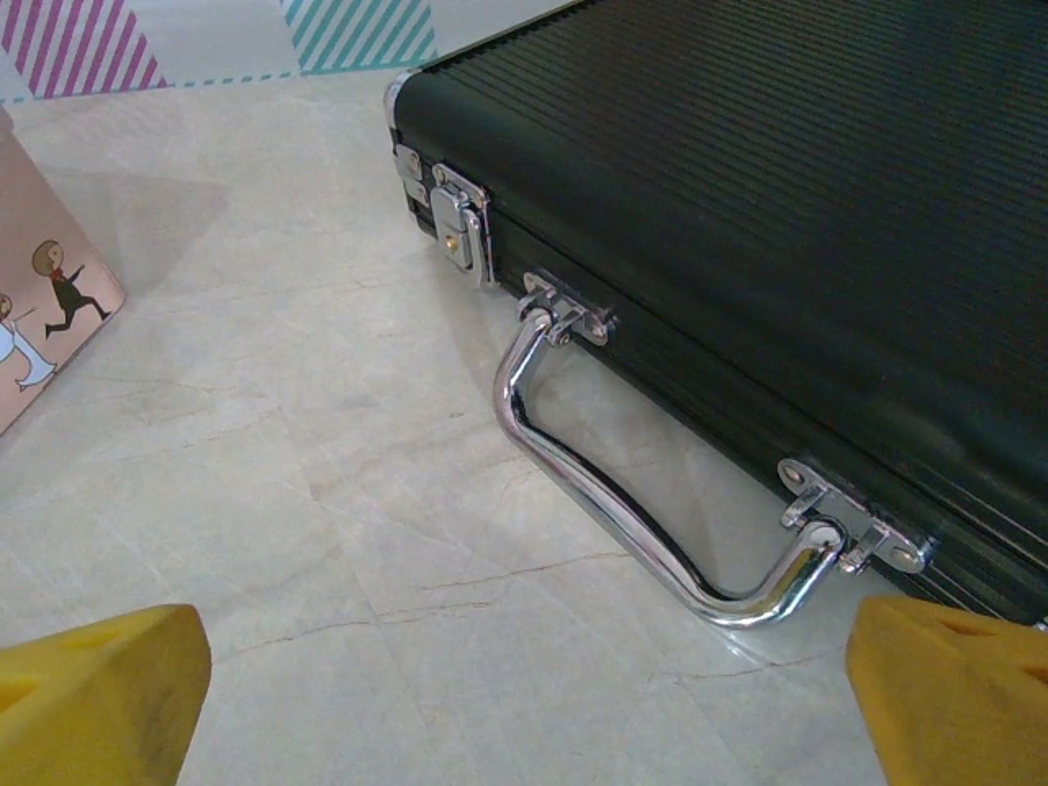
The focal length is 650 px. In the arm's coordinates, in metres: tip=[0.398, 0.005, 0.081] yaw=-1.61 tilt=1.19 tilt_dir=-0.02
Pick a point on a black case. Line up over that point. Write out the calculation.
Black case: pixel (795, 189)
Going straight down, the gripper lands at: (543, 753)
Error right in the picture ≈ 0.070 m
Error up in the picture ≈ 0.111 m
Picture right, in the arm's axes = (cos(yaw), sin(yaw)) = (cos(-1.61), sin(-1.61)) = (-0.039, -0.999)
Picture up, in the arm's axes = (-sin(yaw), cos(yaw)) = (0.999, -0.039)
Move = error right × picture right + error up × picture up = 0.070 × (-0.039, -0.999) + 0.111 × (0.999, -0.039) = (0.108, -0.074) m
Goal = tip + move = (0.398, 0.005) + (0.108, -0.074) = (0.506, -0.069) m
Distance to move = √(0.108² + (-0.074)²) = 0.131 m
Lined up already (within 0.02 m)? 0.131 ≥ 0.02, so no
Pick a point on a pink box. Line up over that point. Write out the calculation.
Pink box: pixel (59, 293)
Going straight down, the gripper lands at: (543, 753)
Error right in the picture ≈ -0.167 m
Error up in the picture ≈ 0.144 m
Picture right, in the arm's axes = (cos(yaw), sin(yaw)) = (cos(-1.61), sin(-1.61)) = (-0.039, -0.999)
Picture up, in the arm's axes = (-sin(yaw), cos(yaw)) = (0.999, -0.039)
Move = error right × picture right + error up × picture up = -0.167 × (-0.039, -0.999) + 0.144 × (0.999, -0.039) = (0.150, 0.161) m
Goal = tip + move = (0.398, 0.005) + (0.150, 0.161) = (0.548, 0.166) m
Distance to move = √(0.150² + 0.161²) = 0.220 m
Lined up already (within 0.02 m)? 0.220 ≥ 0.02, so no
